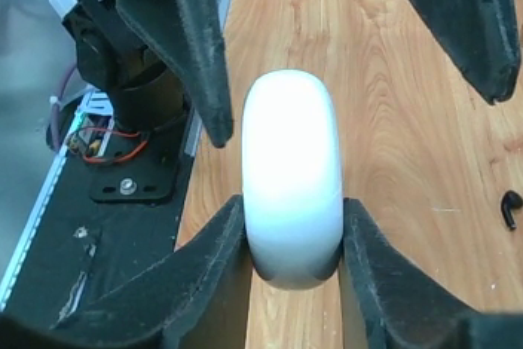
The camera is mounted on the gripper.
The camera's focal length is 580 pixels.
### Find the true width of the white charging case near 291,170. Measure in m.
My estimate is 0.019 meters.

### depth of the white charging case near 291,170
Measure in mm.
111 millimeters or so.

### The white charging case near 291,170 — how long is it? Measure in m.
About 0.046 meters, I think.

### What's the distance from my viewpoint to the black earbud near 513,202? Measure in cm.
Roughly 44.3 centimeters.

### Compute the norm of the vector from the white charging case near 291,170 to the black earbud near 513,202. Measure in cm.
I get 36.7 centimeters.

